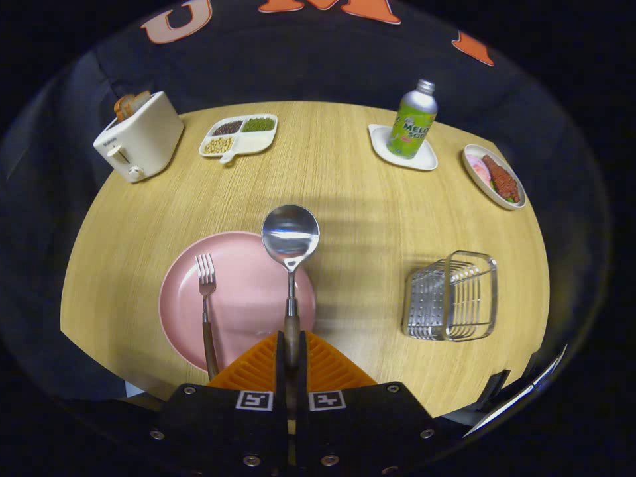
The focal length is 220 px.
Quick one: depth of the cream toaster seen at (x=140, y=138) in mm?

Roughly 246 millimeters.

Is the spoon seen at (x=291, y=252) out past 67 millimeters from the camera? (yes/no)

Yes.

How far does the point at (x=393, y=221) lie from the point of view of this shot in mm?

Roughly 314 millimeters.

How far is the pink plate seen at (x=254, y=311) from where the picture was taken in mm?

Roughly 250 millimeters.

